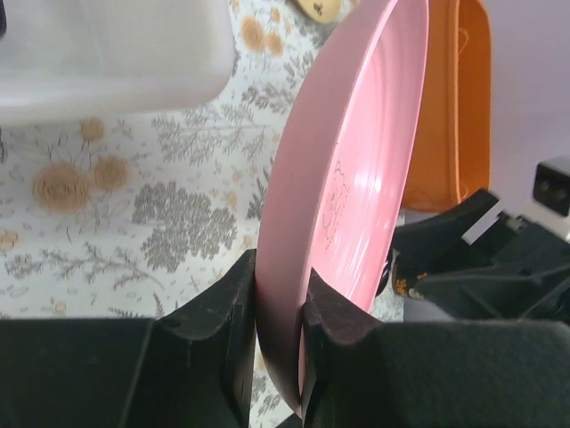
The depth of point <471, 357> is 1.3 in.
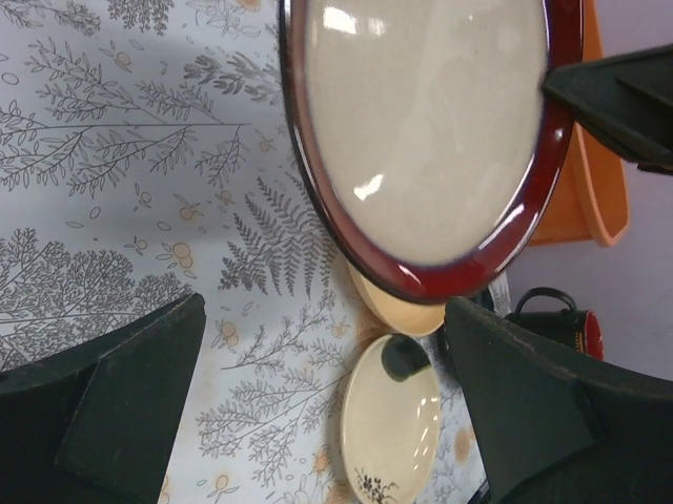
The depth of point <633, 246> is 23.0 in.
